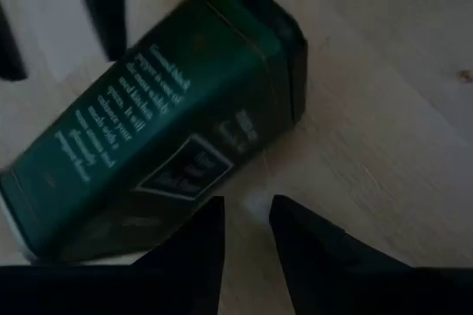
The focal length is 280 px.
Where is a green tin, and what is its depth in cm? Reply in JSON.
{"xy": [186, 108], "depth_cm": 6.1}
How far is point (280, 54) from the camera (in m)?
0.062
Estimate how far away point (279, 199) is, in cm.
10.0
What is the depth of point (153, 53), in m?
0.065
